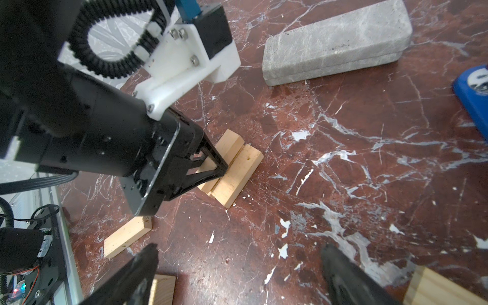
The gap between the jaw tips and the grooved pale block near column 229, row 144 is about 134 mm.
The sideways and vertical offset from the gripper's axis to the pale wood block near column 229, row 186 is 7 mm to the left and 39 mm down.
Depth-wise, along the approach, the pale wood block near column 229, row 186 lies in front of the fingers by 107 mm.
